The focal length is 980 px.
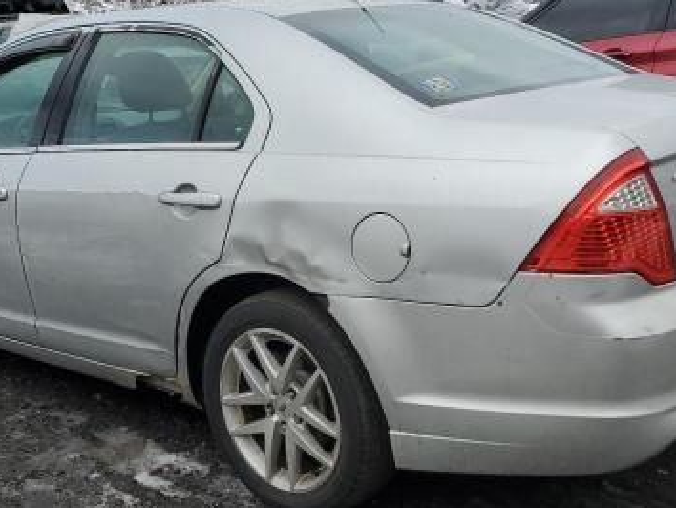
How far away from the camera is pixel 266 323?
284 cm

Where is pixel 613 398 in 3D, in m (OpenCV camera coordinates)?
(0.66, 0.35, 2.36)

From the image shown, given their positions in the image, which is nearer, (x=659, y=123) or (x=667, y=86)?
(x=659, y=123)

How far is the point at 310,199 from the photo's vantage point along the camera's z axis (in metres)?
2.68

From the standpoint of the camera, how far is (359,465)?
274 centimetres

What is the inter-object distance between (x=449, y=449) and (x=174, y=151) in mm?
1289

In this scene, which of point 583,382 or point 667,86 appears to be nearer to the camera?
point 583,382

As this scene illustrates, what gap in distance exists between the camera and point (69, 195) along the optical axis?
3.37 meters

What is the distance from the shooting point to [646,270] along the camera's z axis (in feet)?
7.82

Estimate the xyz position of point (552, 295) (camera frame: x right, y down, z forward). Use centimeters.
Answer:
(51, 10, 234)

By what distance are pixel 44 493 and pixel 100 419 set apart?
1.98 ft

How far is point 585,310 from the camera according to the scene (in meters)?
2.34

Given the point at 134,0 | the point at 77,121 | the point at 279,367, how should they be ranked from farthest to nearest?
the point at 134,0 > the point at 77,121 > the point at 279,367

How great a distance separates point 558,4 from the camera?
20.8ft

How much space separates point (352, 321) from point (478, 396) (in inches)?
15.1

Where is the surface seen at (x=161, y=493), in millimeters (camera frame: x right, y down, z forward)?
(-583, 790, 3233)

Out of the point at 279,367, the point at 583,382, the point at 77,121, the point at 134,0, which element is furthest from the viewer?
the point at 134,0

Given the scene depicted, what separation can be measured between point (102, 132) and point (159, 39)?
1.26 feet

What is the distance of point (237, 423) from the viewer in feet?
10.2

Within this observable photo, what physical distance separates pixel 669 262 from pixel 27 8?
14.8m

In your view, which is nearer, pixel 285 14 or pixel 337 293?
pixel 337 293

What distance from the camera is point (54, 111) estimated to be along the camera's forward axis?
360cm

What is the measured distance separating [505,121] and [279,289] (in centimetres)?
80
